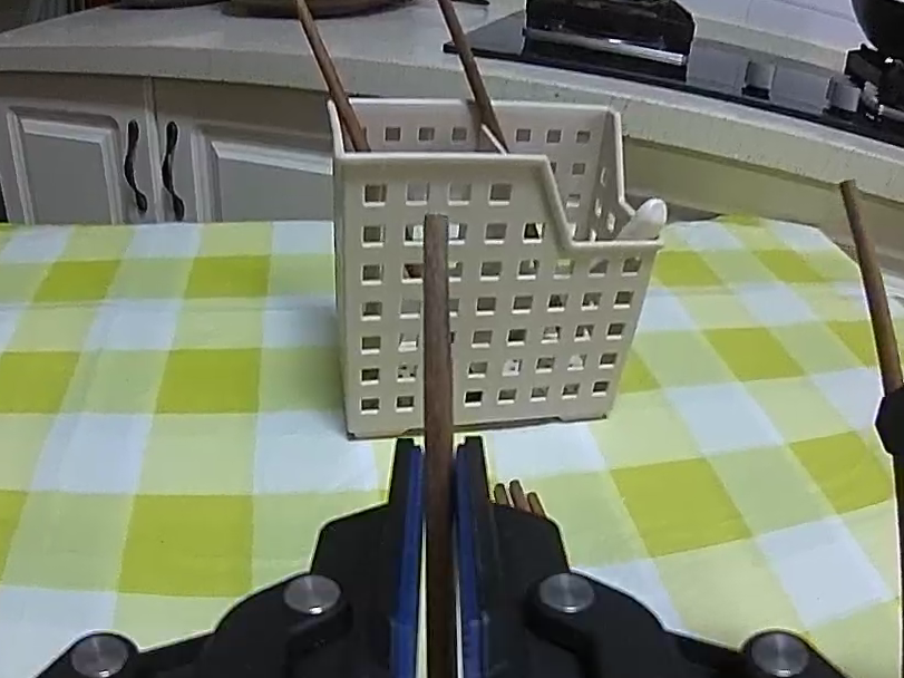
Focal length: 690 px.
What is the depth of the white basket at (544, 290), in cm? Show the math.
True size ≈ 14.4 cm
Edge pixels: (336, 270), (656, 254)
Size in pixels = sqrt((656 - 336)^2 + (270 - 254)^2) = 320 px
Distance from the camera = focal length * true size / size in pixels = 690 * 14.4 / 320 = 31.1 cm
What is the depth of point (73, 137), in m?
0.87
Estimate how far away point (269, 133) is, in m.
0.78
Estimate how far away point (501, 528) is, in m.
0.10
